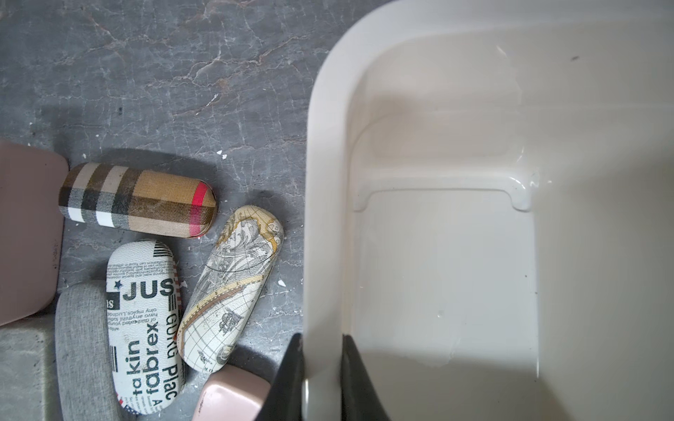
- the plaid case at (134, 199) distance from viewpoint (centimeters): 22.6
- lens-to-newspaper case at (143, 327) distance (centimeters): 22.6
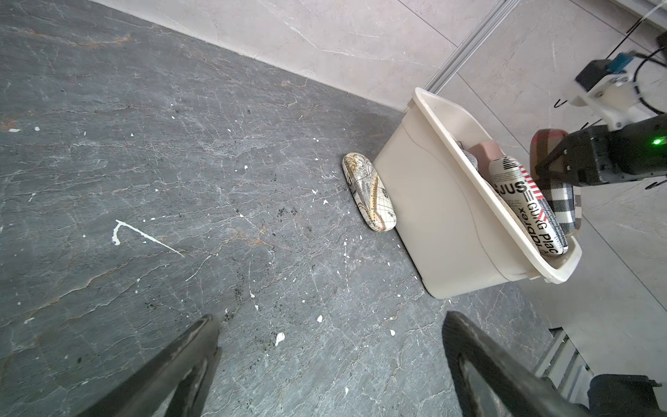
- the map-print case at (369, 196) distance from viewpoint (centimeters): 40.5
